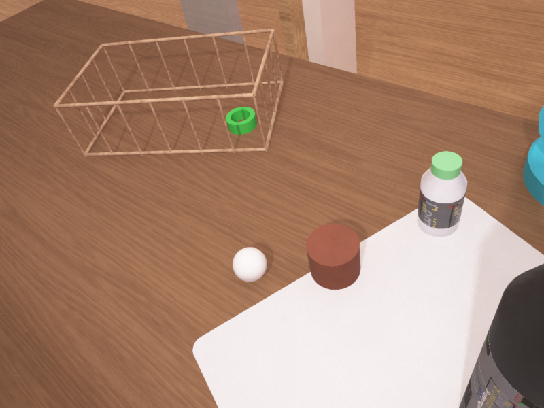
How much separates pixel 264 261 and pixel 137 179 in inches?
11.18

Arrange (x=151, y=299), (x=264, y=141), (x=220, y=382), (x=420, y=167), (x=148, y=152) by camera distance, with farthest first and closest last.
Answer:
(x=148, y=152)
(x=264, y=141)
(x=420, y=167)
(x=151, y=299)
(x=220, y=382)

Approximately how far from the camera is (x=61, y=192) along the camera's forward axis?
699 millimetres

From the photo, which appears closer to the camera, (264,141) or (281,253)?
(281,253)

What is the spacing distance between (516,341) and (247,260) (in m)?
0.304

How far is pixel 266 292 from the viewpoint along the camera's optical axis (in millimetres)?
515

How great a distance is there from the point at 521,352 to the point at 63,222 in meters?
0.600

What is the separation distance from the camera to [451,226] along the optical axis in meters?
0.513

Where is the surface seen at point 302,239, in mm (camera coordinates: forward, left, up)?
(558, -38, -44)

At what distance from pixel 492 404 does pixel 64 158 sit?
70.9 centimetres

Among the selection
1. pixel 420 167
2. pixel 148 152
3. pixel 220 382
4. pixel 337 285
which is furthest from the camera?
pixel 148 152

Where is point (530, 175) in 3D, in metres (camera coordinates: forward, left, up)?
(0.536, -0.307, 0.034)

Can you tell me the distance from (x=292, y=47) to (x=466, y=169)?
1210 mm

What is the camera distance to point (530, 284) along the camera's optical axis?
9.57 inches

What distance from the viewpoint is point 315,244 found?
0.490 m

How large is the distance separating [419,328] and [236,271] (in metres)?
0.203

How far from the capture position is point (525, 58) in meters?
2.086

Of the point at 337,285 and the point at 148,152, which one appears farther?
the point at 148,152

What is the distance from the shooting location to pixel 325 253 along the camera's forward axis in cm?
47.9

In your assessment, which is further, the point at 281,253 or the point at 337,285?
the point at 281,253

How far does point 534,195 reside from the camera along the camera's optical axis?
1.754 ft

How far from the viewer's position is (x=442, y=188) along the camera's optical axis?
47.4 cm

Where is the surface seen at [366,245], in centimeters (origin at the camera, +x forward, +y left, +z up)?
(53.4, -11.2, -5.0)
